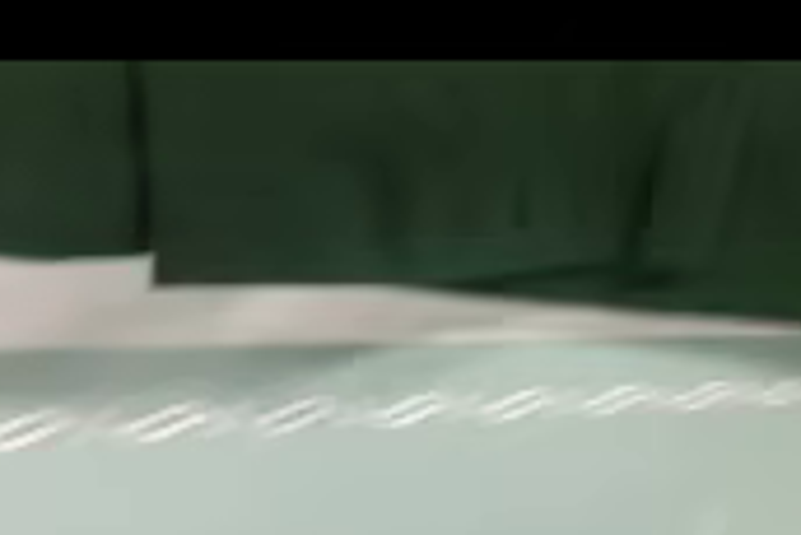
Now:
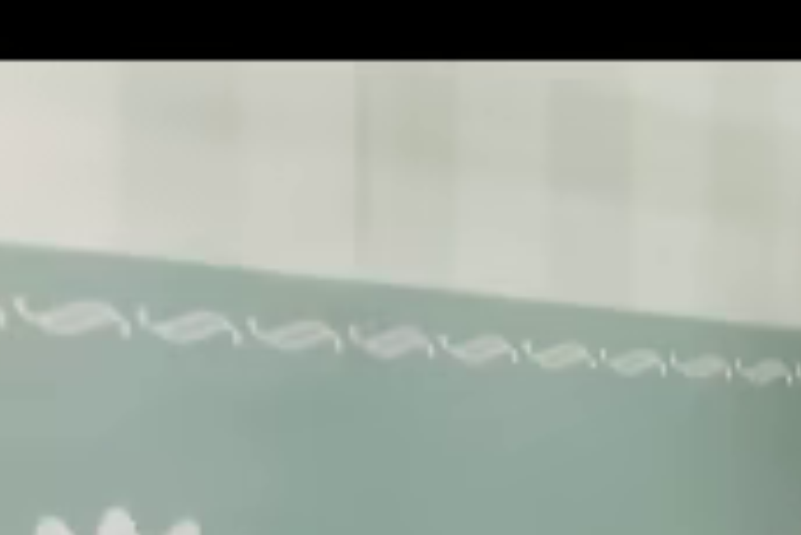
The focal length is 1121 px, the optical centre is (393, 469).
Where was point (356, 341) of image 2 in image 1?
[357, 415]
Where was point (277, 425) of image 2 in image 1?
[265, 522]
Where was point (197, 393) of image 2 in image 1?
[170, 497]
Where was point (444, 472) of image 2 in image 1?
out of view
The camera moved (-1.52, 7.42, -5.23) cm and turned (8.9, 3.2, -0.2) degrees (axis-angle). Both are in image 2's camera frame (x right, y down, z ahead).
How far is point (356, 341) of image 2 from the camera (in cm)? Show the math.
In image 1: (357, 415)
Lens distortion: small
Corrected for the turn = (357, 415) rotated by (-8.9, -3.2, 0.2) degrees = (294, 590)
Parallax in y = 590 - 341 = 249 px
Pixels from centre = 590 - 469 = 121 px
Depth = (focal length × move down - pixels from centre × move ahead) / parallax = (1121 × 7.42 - 121 × (-5.23)) / 249 = (8317.82 - (-632.83)) / 249 = 8950.65 / 249 = 35.9 cm
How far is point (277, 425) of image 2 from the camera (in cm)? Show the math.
In image 1: (265, 522)
Lens distortion: small
Corrected for the turn = (265, 522) rotated by (-8.9, -3.2, 0.2) degrees = (197, 700)
Parallax in y = 700 - 425 = 275 px
Pixels from centre = 700 - 469 = 231 px
Depth = (focal length × move down - pixels from centre × move ahead) / parallax = (1121 × 7.42 - 231 × (-5.23)) / 275 = (8317.82 - (-1208.13)) / 275 = 9525.95 / 275 = 34.6 cm
